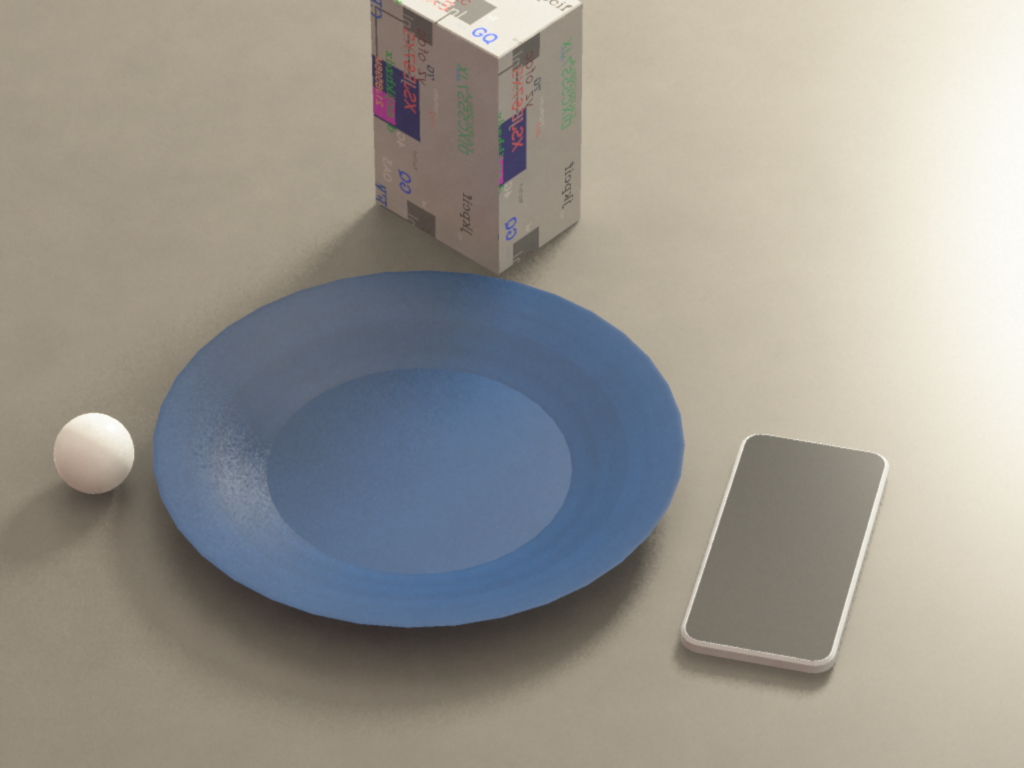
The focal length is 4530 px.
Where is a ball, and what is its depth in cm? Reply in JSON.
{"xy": [93, 453], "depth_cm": 223.0}
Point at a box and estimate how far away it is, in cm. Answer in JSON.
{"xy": [479, 121], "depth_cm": 232.6}
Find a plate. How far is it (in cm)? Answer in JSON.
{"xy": [418, 448], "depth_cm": 227.6}
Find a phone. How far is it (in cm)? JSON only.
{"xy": [785, 553], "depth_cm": 221.2}
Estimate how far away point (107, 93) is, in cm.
250.2
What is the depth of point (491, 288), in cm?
234.4
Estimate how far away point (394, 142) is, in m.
2.39
